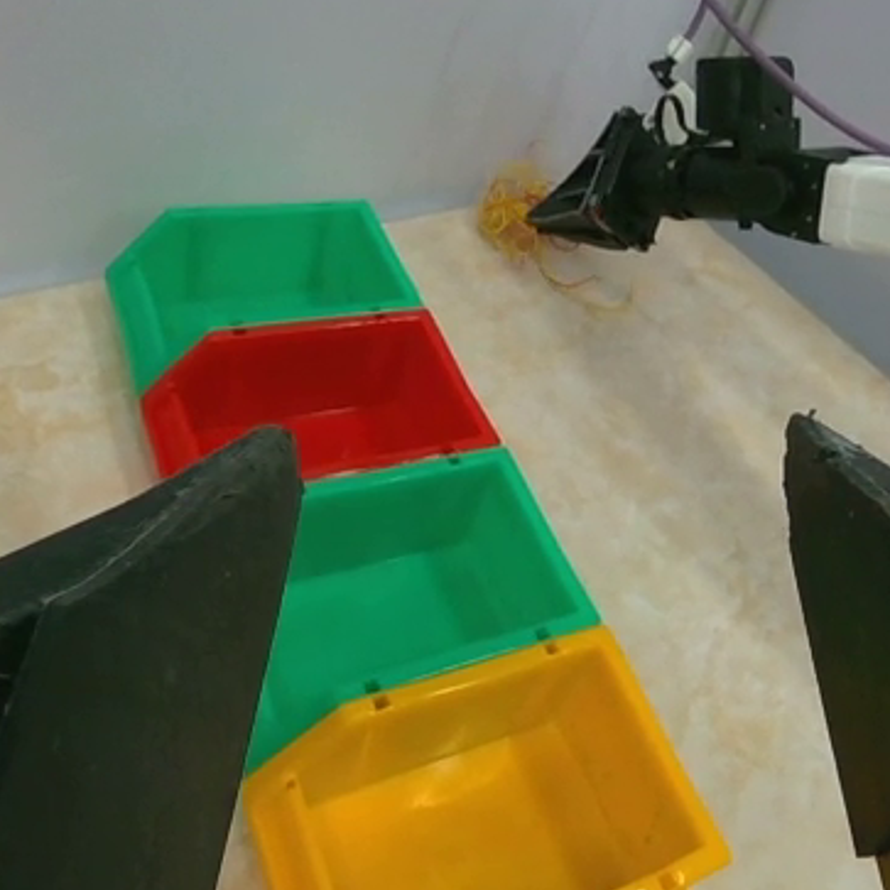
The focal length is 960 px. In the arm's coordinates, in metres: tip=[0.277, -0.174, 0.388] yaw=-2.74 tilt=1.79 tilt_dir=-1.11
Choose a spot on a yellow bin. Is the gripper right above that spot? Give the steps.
Yellow bin: at (513, 780)
Where the gripper would land: below the image
Error right in the image ≈ 0.082 m
Error up in the image ≈ 0.141 m
Image right, in the arm's axes = (cos(yaw), sin(yaw)) = (cos(-2.74), sin(-2.74)) = (-0.920, -0.391)
Image up, in the arm's axes = (-sin(yaw), cos(yaw)) = (0.391, -0.920)
Move = error right × image right + error up × image up = 0.082 × (-0.920, -0.391) + 0.141 × (0.391, -0.920) = (-0.020, -0.162) m
Goal = tip + move = (0.277, -0.174) + (-0.020, -0.162) = (0.257, -0.336) m
Distance to move = √((-0.020)² + (-0.162)²) = 0.163 m
Lined up (within 0.02 m)? 0.163 ≥ 0.02, so no
